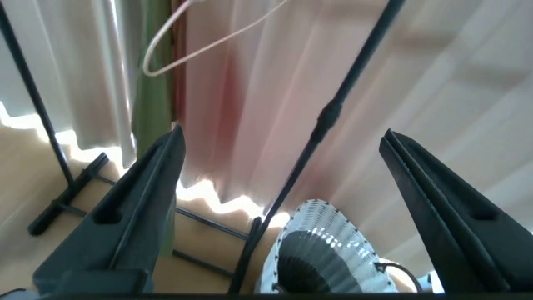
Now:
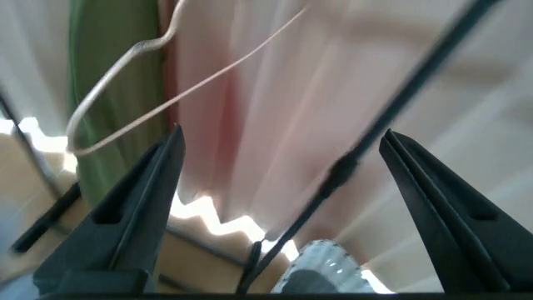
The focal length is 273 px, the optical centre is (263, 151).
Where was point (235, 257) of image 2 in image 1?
[236, 231]
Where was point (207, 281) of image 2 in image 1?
[212, 253]
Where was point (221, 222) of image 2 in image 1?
[222, 202]
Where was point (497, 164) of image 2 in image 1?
[454, 121]
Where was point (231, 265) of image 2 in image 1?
[234, 239]
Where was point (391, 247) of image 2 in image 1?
[376, 212]
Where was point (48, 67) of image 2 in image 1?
[66, 58]
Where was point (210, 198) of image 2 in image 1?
[210, 182]
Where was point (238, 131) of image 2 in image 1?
[238, 109]
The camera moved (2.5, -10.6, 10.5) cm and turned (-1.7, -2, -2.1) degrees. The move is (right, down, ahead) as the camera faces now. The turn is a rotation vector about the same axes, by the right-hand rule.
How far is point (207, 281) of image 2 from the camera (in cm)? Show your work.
In image 1: (212, 253)
Lens distortion: small
Without the rotation = (212, 253) rotated by (1.7, 2, 2.1) degrees = (219, 242)
Shift in y = 242 − 281 = -39 px
Pixels from centre = 242 − 151 = 91 px
Depth = (focal length × move down − pixels from centre × move ahead) ÷ shift = (273 × (-10.6) − 91 × 10.5) ÷ (-39) = (-2893.8 − 955.5) ÷ (-39) = -3849.3 ÷ (-39) = 98.7 cm
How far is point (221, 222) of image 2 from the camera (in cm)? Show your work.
In image 1: (222, 202)
Lens distortion: small
Without the rotation = (222, 202) rotated by (1.7, 2, 2.1) degrees = (230, 192)
Shift in y = 192 − 222 = -30 px
Pixels from centre = 192 − 151 = 41 px
Depth = (focal length × move down − pixels from centre × move ahead) ÷ shift = (273 × (-10.6) − 41 × 10.5) ÷ (-30) = (-2893.8 − 430.5) ÷ (-30) = -3324.3 ÷ (-30) = 110.8 cm
